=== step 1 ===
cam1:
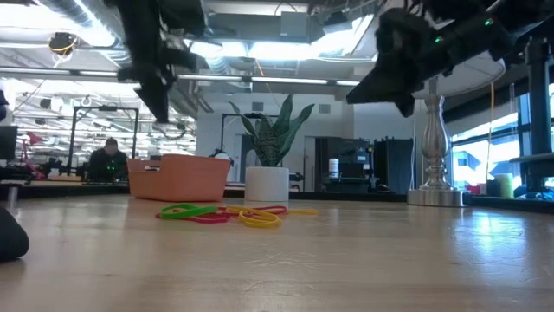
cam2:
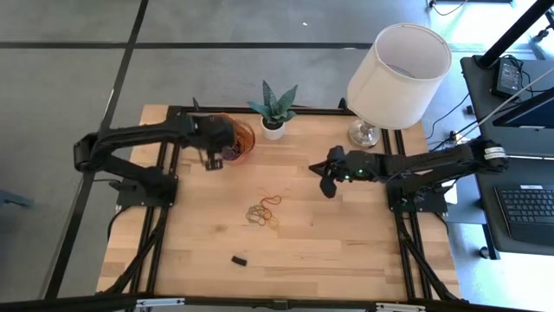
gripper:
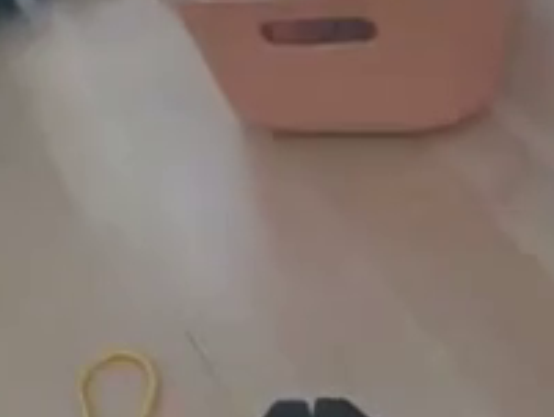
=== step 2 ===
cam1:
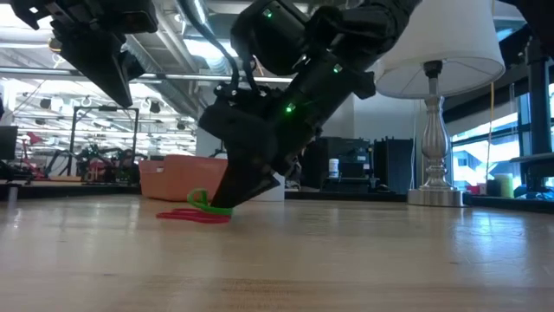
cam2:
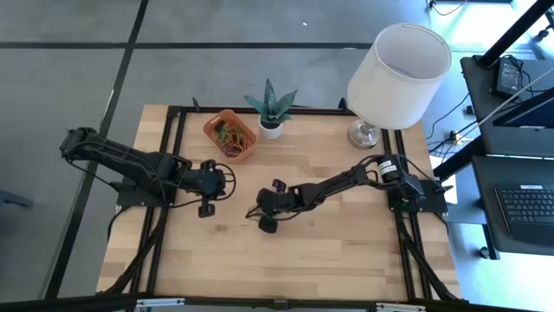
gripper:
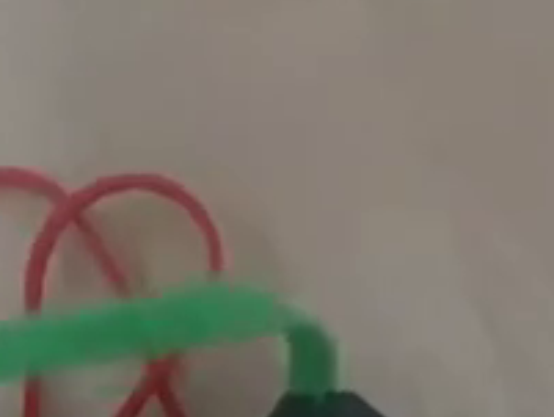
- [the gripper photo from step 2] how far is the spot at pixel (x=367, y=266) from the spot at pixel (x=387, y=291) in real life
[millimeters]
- Around 4mm, point to point.
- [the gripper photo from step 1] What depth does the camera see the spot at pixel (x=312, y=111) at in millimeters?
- Looks like 392mm.
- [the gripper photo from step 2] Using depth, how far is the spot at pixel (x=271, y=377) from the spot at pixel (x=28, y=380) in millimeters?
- 31mm or so.
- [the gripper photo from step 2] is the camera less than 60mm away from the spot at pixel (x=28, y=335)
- No.
